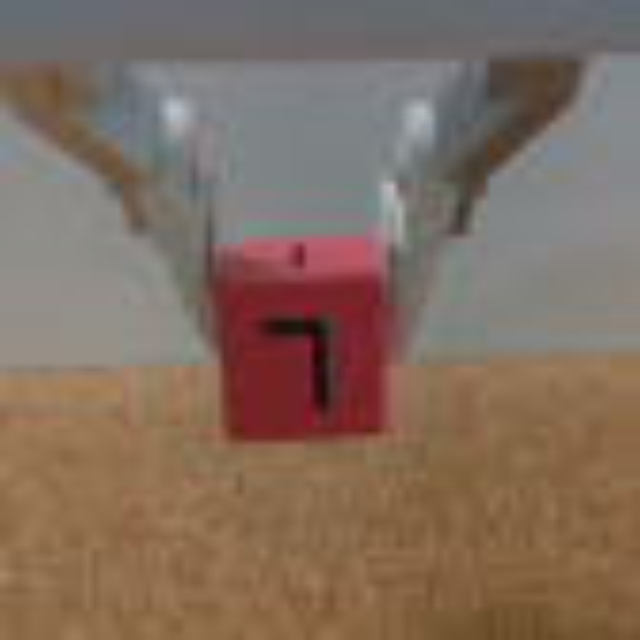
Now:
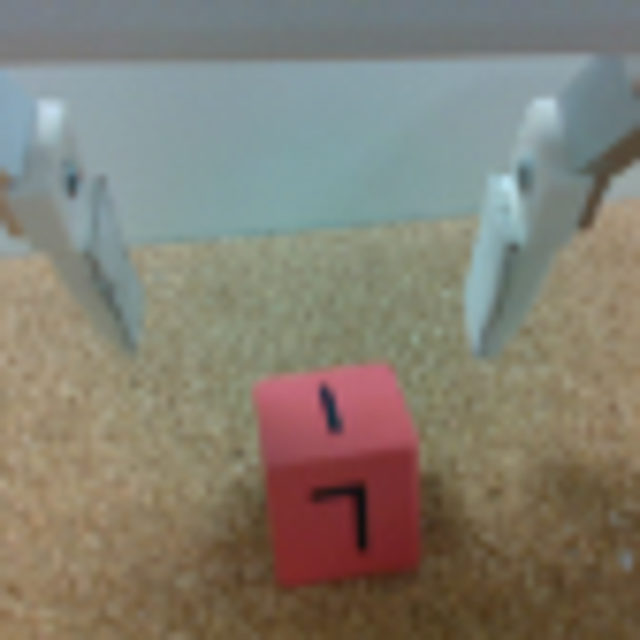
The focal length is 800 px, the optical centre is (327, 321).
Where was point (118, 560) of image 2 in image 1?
out of view
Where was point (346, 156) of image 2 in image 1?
[446, 302]
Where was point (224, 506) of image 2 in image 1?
out of view
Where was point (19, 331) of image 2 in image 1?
[158, 456]
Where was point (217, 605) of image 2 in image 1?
out of view
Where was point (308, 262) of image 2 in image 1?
[404, 402]
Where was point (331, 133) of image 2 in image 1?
[434, 283]
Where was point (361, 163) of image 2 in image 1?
[460, 309]
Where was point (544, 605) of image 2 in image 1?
out of view
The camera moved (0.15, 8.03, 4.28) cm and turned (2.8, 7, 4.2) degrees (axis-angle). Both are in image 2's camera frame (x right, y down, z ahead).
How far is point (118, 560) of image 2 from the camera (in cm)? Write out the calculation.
Match in image 1: out of view, so can't triangulate
Depth by eye ~ 19.6 cm
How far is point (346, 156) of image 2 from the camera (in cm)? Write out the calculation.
Match in image 1: (446, 302)
Lens distortion: small
Without the rotation = (446, 302) rotated by (-2.8, -7, -4.2) degrees = (347, 336)
Disparity in y = 336 - 156 = 180 px
Pixels from centre = 336 - 321 = 15 px
Depth = (focal length * move down - pixels from centre * move ahead) / disparity = (800 * 8.03 - 15 * 4.28) / 180 = (6424 - 64.2) / 180 = 6359.8 / 180 = 35.3 cm
